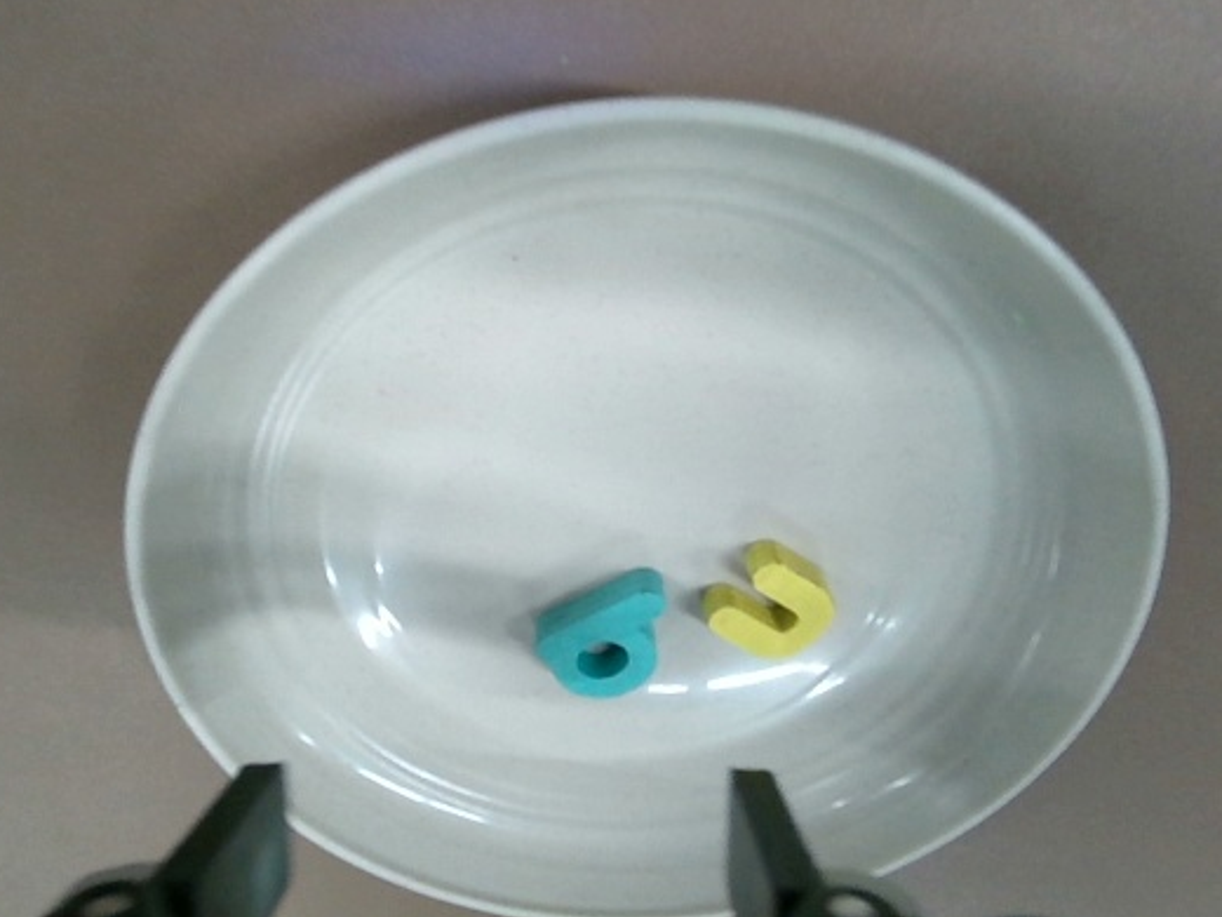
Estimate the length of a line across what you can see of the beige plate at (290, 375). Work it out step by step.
Actual span ~ 18.8 cm
Opposite edges: (125, 512), (1169, 512)
Span in pixels = 1169 - 125 = 1044 px
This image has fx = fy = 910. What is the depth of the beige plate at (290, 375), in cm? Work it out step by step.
Depth = focal length * actual span / span in pixels = 910 * 18.8 / 1044 = 16.4 cm
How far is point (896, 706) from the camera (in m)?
0.212
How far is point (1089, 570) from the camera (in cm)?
17.9
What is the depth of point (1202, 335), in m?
0.174
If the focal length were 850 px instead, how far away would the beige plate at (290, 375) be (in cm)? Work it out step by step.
Depth = focal length * actual span / span in pixels = 850 * 18.8 / 1044 = 15.3 cm
